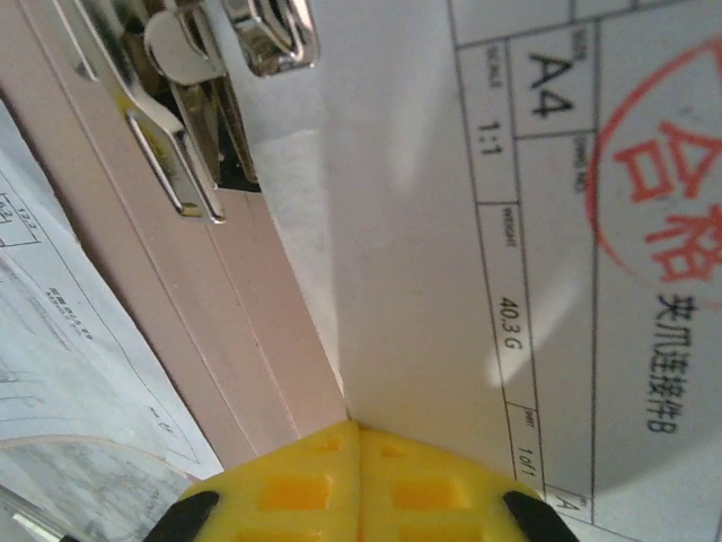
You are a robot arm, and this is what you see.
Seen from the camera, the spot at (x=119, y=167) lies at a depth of 8.7cm.
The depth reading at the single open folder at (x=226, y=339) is 10.5cm.
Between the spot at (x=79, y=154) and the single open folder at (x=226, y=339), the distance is 4.9cm.
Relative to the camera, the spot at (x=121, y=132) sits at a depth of 8.1cm.
